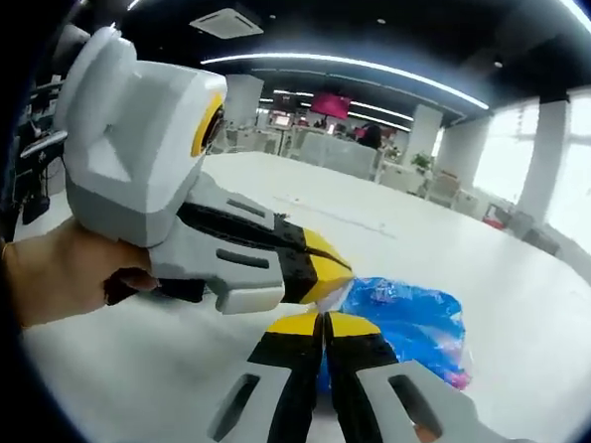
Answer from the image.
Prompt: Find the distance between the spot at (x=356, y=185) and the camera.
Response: about 77.8 centimetres

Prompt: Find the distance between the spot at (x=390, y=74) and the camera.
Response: about 323.4 centimetres

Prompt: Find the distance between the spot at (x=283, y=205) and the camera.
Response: about 44.4 centimetres

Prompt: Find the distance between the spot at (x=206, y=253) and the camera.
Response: about 8.6 centimetres

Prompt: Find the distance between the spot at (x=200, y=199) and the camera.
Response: about 11.1 centimetres

